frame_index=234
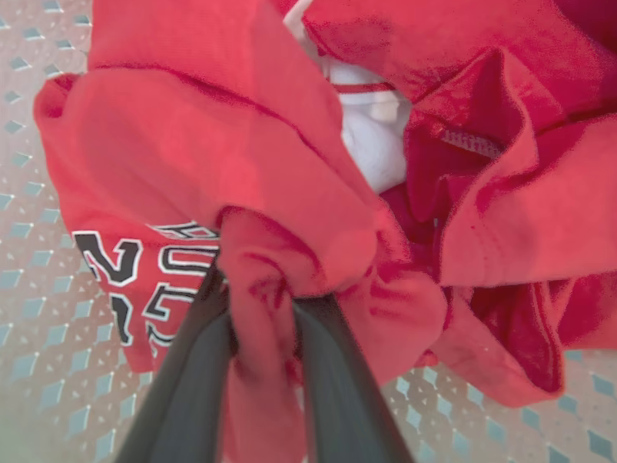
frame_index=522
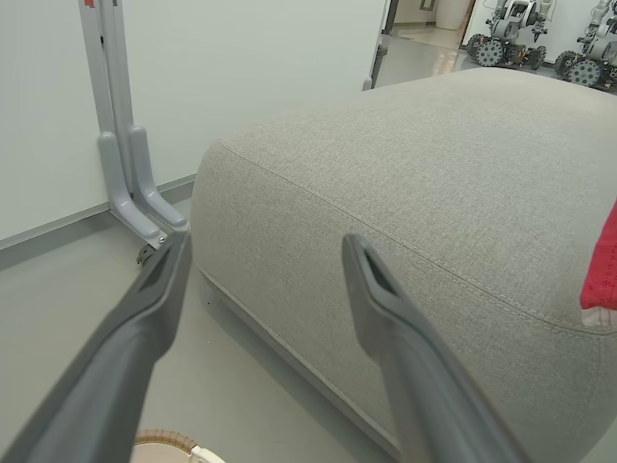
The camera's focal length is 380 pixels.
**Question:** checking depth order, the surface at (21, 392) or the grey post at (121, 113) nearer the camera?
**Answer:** The surface at (21, 392)

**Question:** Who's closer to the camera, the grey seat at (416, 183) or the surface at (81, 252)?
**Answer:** The grey seat at (416, 183)

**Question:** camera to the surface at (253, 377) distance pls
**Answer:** 0.591 meters

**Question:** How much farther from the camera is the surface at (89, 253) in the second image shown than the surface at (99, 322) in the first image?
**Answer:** 0.609 meters

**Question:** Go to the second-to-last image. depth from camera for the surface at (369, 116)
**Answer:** 0.152 meters

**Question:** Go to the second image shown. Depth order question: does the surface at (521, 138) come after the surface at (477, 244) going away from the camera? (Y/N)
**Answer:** Y

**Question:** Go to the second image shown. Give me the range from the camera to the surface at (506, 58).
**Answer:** 3.290 meters

